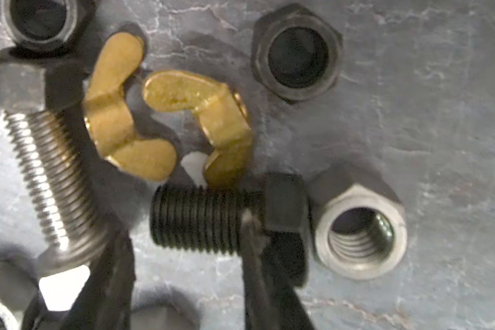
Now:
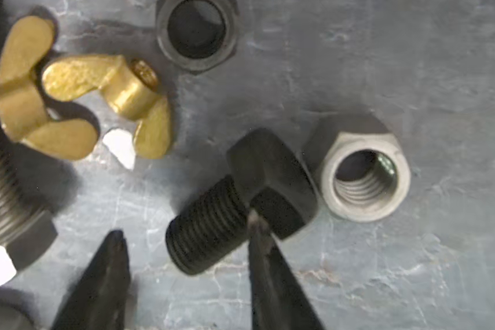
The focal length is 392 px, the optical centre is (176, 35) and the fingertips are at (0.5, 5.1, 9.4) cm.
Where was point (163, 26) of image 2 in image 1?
[264, 52]
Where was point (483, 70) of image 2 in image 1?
out of view
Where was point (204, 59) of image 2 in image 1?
[303, 89]
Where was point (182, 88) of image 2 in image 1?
[267, 115]
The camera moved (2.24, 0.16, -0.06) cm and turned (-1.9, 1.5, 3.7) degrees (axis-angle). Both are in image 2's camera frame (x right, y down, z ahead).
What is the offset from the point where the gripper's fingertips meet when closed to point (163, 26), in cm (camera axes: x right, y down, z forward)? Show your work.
Same point in image 1: (264, 52)
Lens distortion: small
With the camera's turn undone = (264, 52) rotated by (1.9, -1.5, -3.7) degrees = (254, 34)
Disparity in x = 254 - 163 = 91 px
Pixels from centre = 254 - 176 = 78 px
Depth = (focal length * move right - pixels from centre * move ahead) / disparity = (392 * 2.24 - 78 * (-0.06)) / 91 = (878.08 - (-4.68)) / 91 = 882.76 / 91 = 9.7 cm
Right of the camera = (x - centre x) * depth / focal length = (163 - 176) * 9.7 / 392 = -0.3 cm
Down from the camera = (y - centre y) * depth / focal length = (26 - 35) * 9.7 / 392 = -0.2 cm
Offset = (right, down, depth) - fingertips = (-0.3, -0.2, 9.7) - (0.5, 5.1, 9.4) = (-0.8, -5.3, 0.3) cm
Would the fingertips close on that exact spot? no
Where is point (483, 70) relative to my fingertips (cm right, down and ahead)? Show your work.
Same point in image 1: out of view, so can't triangulate
Depth by eye ≈ 10.8 cm
Right of the camera = (x - centre x) * depth / focal length = (483 - 176) * 10.8 / 392 = 8.5 cm
Down from the camera = (y - centre y) * depth / focal length = (70 - 35) * 10.8 / 392 = 1.0 cm
Offset = (right, down, depth) - fingertips = (8.5, 1.0, 10.8) - (0.5, 5.1, 9.4) = (8.0, -4.1, 1.4) cm
Would the fingertips close on that exact spot? no
